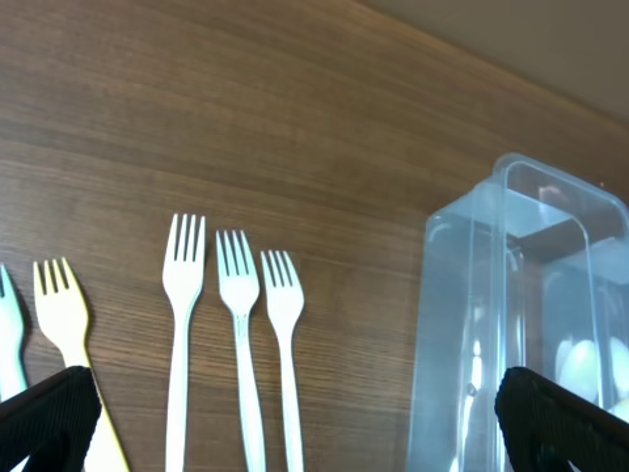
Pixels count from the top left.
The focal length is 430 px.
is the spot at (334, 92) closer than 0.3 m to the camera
no

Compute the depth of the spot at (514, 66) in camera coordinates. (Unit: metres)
0.503 m

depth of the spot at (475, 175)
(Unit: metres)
0.432 m

